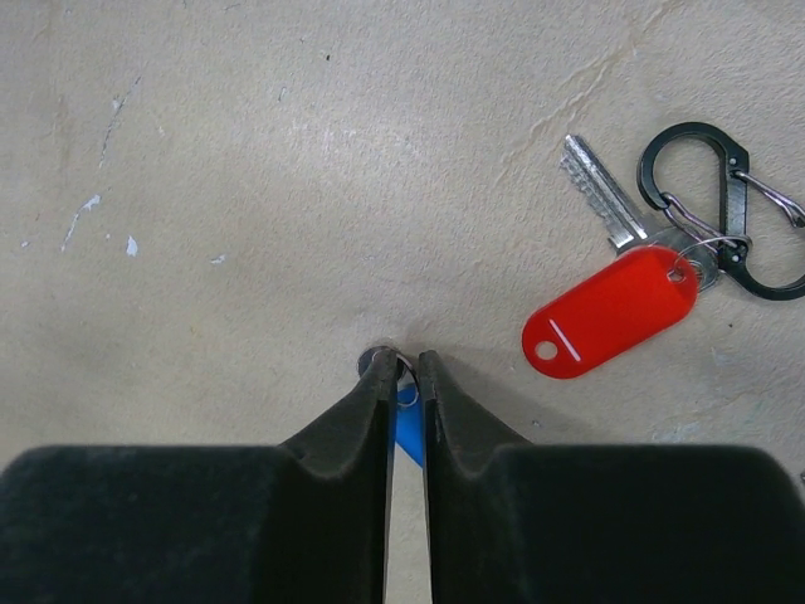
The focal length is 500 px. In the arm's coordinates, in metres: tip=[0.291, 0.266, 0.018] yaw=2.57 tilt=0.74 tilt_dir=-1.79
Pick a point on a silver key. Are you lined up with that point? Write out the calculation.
Silver key: pixel (630, 227)
Spot straight below the gripper: (412, 356)
Offset right in the image ≈ 0.059 m
Offset up in the image ≈ 0.041 m
Image right, in the arm's axes = (cos(yaw), sin(yaw)) = (cos(2.57), sin(2.57)) = (-0.841, 0.541)
Image up, in the arm's axes = (-sin(yaw), cos(yaw)) = (-0.541, -0.841)
Move = offset right × image right + offset up × image up = 0.059 × (-0.841, 0.541) + 0.041 × (-0.541, -0.841) = (-0.072, -0.003) m
New position = tip + move = (0.291, 0.266) + (-0.072, -0.003) = (0.219, 0.263) m
Distance to move = √((-0.072)² + (-0.003)²) = 0.072 m
Lined up (within 0.02 m)? 0.072 ≥ 0.02, so no
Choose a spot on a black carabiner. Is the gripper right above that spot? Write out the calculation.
Black carabiner: pixel (733, 157)
Spot straight below the gripper: (412, 356)
Offset right in the image ≈ 0.081 m
Offset up in the image ≈ 0.057 m
Image right, in the arm's axes = (cos(yaw), sin(yaw)) = (cos(2.57), sin(2.57)) = (-0.841, 0.541)
Image up, in the arm's axes = (-sin(yaw), cos(yaw)) = (-0.541, -0.841)
Move = offset right × image right + offset up × image up = 0.081 × (-0.841, 0.541) + 0.057 × (-0.541, -0.841) = (-0.099, -0.004) m
New position = tip + move = (0.291, 0.266) + (-0.099, -0.004) = (0.192, 0.262) m
Distance to move = √((-0.099)² + (-0.004)²) = 0.099 m
Lined up (within 0.02 m)? 0.099 ≥ 0.02, so no
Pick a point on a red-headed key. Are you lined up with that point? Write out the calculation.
Red-headed key: pixel (647, 290)
Spot straight below the gripper: (412, 356)
Offset right in the image ≈ 0.065 m
Offset up in the image ≈ 0.024 m
Image right, in the arm's axes = (cos(yaw), sin(yaw)) = (cos(2.57), sin(2.57)) = (-0.841, 0.541)
Image up, in the arm's axes = (-sin(yaw), cos(yaw)) = (-0.541, -0.841)
Move = offset right × image right + offset up × image up = 0.065 × (-0.841, 0.541) + 0.024 × (-0.541, -0.841) = (-0.068, 0.015) m
New position = tip + move = (0.291, 0.266) + (-0.068, 0.015) = (0.223, 0.281) m
Distance to move = √((-0.068)² + 0.015²) = 0.070 m
Lined up (within 0.02 m)? 0.070 ≥ 0.02, so no
